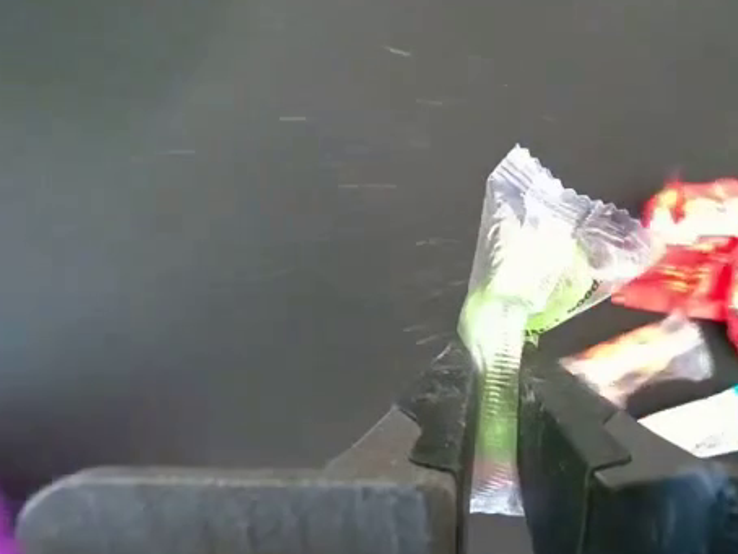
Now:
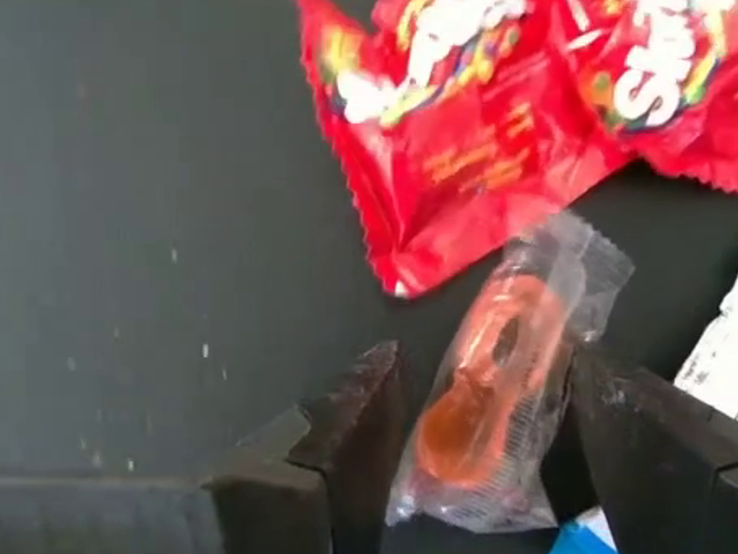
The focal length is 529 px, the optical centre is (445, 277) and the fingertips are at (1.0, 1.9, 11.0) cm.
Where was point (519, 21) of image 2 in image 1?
[733, 239]
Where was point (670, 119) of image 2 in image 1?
out of view
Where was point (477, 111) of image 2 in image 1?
[691, 260]
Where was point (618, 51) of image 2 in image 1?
out of view
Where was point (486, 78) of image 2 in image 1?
[704, 251]
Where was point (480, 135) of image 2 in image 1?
[685, 269]
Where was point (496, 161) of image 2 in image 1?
[681, 281]
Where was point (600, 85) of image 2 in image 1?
out of view
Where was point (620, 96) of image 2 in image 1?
out of view
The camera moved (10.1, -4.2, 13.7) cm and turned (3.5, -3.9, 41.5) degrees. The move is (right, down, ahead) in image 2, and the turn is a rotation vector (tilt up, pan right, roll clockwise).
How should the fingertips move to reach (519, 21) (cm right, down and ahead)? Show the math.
Match in image 1: (733, 239)
Lens distortion: small
Corrected for the turn = (733, 239) rotated by (-3.5, 3.9, -41.5) degrees = (684, 70)
Disparity in x = 684 - 519 = 165 px
Pixels from centre = 684 - 445 = 239 px
Depth = (focal length * move right - pixels from centre * move ahead) / disparity = (529 * 10.1 - 239 * 13.7) / 165 = (5342.9 - 3274.3) / 165 = 2068.6 / 165 = 12.5 cm
Right of the camera = (x - centre x) * depth / focal length = (519 - 445) * 12.5 / 529 = 1.7 cm
Down from the camera = (y - centre y) * depth / focal length = (21 - 277) * 12.5 / 529 = -6.0 cm
Offset = (right, down, depth) - fingertips = (1.7, -6.0, 12.5) - (1.0, 1.9, 11.0) = (0.7, -7.9, 1.5) cm
Would the fingertips close on that exact spot? no
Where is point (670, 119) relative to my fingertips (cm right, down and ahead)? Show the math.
Match in image 1: out of view, so can't triangulate
Estimated depth ≈ 12.1 cm
Right of the camera = (x - centre x) * depth / focal length = (670 - 445) * 12.1 / 529 = 5.1 cm
Down from the camera = (y - centre y) * depth / focal length = (119 - 277) * 12.1 / 529 = -3.6 cm
Offset = (right, down, depth) - fingertips = (5.1, -3.6, 12.1) - (1.0, 1.9, 11.0) = (4.1, -5.5, 1.1) cm
Would the fingertips close on that exact spot? no
